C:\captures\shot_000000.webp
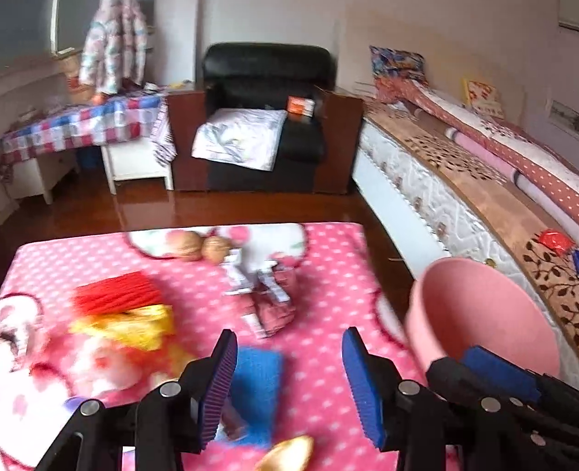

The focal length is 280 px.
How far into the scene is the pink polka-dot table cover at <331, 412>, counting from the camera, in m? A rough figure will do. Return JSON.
{"answer_m": 0.20}
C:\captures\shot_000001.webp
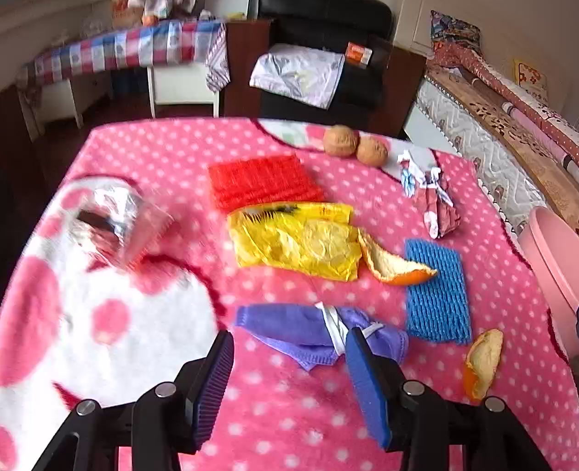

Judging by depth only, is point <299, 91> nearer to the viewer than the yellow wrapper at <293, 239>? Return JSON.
{"answer": false}
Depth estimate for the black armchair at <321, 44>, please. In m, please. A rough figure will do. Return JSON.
{"answer_m": 1.37}
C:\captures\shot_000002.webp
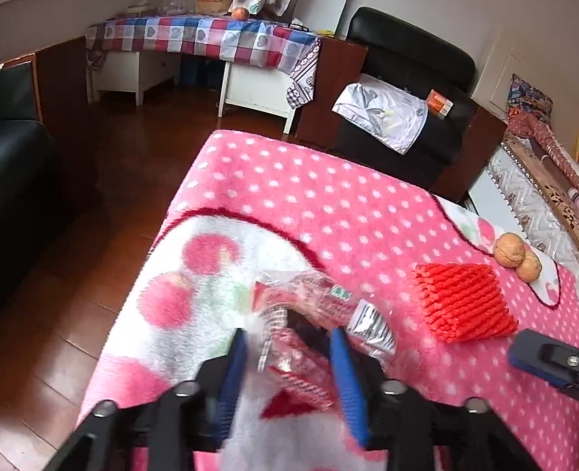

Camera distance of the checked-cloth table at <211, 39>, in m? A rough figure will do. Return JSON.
{"answer_m": 1.03}
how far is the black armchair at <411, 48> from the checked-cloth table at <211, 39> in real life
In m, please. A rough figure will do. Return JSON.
{"answer_m": 1.08}
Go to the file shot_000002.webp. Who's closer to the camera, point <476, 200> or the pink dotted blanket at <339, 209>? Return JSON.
{"answer": "pink dotted blanket at <339, 209>"}
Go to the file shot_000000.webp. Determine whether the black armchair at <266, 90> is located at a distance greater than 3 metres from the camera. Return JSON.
{"answer": false}
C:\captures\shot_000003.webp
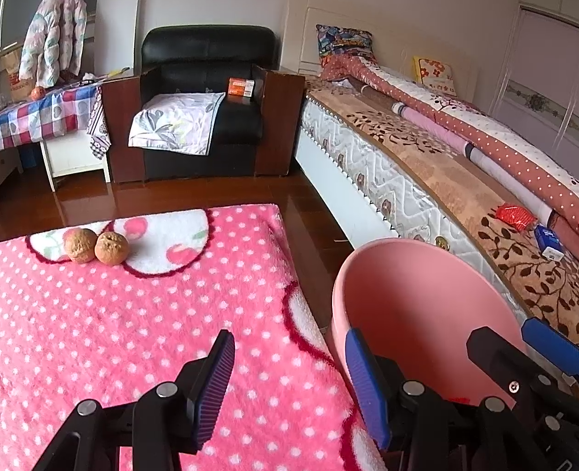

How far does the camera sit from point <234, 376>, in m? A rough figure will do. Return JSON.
{"answer_m": 0.19}
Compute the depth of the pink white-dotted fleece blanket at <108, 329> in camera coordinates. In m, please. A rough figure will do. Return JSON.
{"answer_m": 0.20}
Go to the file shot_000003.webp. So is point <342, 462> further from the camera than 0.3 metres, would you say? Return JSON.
{"answer": false}
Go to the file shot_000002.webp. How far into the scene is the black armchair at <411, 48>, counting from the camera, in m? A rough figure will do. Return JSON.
{"answer_m": 1.27}
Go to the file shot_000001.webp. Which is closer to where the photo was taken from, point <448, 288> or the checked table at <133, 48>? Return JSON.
{"answer": "point <448, 288>"}
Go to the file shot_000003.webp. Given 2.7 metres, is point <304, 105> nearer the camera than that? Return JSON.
{"answer": true}
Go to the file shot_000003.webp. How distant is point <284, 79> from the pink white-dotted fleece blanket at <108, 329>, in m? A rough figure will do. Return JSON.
{"answer_m": 1.22}
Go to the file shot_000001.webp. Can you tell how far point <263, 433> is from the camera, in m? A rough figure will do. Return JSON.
{"answer_m": 0.12}
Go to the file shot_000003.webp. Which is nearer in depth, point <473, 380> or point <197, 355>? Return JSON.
{"answer": "point <197, 355>"}
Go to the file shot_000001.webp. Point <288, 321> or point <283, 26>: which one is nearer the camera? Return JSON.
{"answer": "point <288, 321>"}
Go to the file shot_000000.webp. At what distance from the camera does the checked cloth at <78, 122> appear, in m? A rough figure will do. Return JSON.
{"answer_m": 1.07}
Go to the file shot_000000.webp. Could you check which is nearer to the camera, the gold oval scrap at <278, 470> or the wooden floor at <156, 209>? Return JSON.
{"answer": "gold oval scrap"}
